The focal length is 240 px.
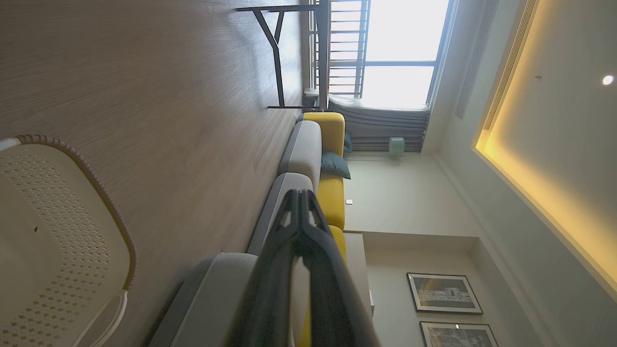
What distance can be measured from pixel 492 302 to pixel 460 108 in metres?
2.33

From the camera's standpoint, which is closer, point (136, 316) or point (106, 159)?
point (106, 159)

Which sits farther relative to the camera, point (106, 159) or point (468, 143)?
point (468, 143)

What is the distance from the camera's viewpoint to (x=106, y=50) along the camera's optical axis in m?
0.51

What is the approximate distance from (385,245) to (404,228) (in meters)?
0.27

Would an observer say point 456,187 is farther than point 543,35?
Yes

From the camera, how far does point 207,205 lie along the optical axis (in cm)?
94.2

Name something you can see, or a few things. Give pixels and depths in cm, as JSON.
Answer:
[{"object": "basket", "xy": [48, 232], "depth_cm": 37.4}, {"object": "seat", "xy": [207, 288], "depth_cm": 67.9}]

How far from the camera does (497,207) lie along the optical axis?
2381mm

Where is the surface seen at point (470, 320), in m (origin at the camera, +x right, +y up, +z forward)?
(1.455, -1.365, 2.005)

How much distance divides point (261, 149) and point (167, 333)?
3.852 ft

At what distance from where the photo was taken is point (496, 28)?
2.49m

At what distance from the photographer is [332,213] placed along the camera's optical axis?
7.357 feet

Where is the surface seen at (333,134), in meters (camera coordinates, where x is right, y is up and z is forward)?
(0.340, 0.392, 2.940)

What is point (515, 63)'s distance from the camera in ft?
7.14

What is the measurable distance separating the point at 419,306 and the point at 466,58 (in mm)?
2999

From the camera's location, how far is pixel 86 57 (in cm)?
46.2

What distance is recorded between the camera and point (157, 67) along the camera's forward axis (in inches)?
25.93
